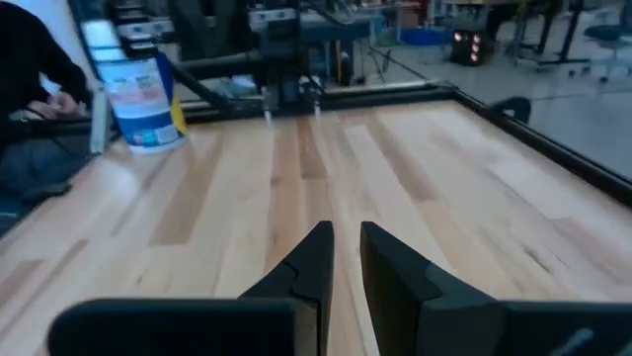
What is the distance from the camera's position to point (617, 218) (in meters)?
0.341

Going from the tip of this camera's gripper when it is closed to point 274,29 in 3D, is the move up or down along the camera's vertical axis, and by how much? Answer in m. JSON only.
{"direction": "up", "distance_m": 0.181}

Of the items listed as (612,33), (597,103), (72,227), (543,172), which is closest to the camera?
(72,227)

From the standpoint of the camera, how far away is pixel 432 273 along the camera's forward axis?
6.8 cm

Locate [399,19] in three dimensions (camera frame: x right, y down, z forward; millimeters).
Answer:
(1342, -2580, 5150)

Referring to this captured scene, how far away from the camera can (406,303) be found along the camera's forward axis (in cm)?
6.4

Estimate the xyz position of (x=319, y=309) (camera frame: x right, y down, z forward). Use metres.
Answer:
(0.001, 0.024, 0.059)

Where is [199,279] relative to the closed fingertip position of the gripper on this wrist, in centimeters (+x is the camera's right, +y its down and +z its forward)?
(-12.2, 7.7, 19.6)

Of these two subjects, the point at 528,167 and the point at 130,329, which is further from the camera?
the point at 528,167

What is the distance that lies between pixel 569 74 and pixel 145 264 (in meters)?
5.376

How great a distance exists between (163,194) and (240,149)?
6.20 inches

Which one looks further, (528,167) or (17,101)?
(17,101)

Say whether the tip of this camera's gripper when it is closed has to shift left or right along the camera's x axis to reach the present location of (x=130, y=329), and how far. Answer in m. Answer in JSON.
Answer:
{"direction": "left", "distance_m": 0.031}

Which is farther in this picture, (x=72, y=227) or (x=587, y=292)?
(x=72, y=227)

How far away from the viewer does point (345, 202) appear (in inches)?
15.78

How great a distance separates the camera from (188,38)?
304 millimetres

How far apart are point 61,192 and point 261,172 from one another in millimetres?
288

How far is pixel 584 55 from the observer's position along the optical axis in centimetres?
427.9

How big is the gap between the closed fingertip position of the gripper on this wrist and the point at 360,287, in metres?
0.194

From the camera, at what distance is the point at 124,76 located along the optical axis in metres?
0.499

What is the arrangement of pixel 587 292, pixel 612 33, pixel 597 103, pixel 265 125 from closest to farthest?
pixel 587 292 → pixel 265 125 → pixel 597 103 → pixel 612 33

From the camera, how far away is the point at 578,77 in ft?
13.132

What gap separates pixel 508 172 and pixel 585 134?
2.994 metres

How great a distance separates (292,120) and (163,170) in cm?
27.7

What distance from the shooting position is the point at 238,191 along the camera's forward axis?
44.2 centimetres

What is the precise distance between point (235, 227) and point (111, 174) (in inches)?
11.14

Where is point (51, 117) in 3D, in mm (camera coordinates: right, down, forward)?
(-590, -138, 708)
